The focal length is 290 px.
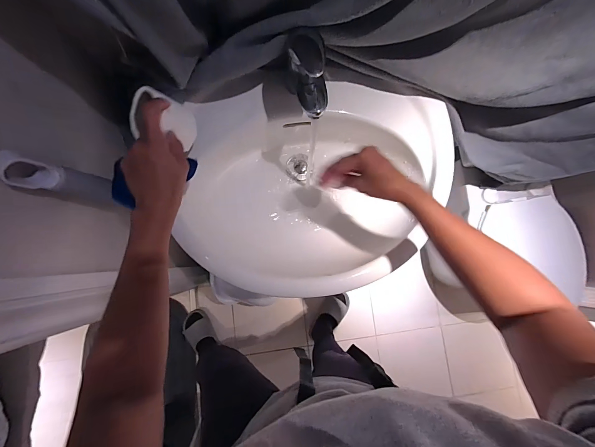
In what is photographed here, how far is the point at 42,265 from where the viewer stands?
0.37 meters

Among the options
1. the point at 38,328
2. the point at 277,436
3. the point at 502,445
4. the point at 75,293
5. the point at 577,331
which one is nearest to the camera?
the point at 502,445

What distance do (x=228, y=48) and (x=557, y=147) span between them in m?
0.79

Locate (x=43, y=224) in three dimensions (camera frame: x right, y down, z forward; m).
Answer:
(-0.327, 0.001, 0.367)

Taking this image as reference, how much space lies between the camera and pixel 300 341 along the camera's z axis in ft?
4.18

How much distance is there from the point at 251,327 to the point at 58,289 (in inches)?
38.32

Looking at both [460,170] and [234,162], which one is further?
[460,170]

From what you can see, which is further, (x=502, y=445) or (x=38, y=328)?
(x=38, y=328)

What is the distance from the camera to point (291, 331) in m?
1.29

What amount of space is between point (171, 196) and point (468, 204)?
3.224 ft

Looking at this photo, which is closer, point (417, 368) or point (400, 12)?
point (400, 12)

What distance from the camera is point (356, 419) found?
0.24 m

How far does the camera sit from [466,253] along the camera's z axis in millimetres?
358

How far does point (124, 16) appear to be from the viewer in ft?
0.95

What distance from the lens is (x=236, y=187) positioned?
618 mm

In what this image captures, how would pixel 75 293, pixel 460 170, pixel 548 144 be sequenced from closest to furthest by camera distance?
1. pixel 75 293
2. pixel 548 144
3. pixel 460 170

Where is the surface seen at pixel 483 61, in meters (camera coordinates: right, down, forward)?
(0.318, -0.276, 0.488)

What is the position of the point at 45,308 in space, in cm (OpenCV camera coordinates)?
(-33.1, 11.1, 37.5)

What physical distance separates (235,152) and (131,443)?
50.6 centimetres

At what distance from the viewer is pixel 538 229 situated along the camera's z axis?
969 mm

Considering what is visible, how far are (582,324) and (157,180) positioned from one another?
0.48 m

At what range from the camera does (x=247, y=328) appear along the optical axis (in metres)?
1.28

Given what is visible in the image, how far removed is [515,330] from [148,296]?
1.340 ft
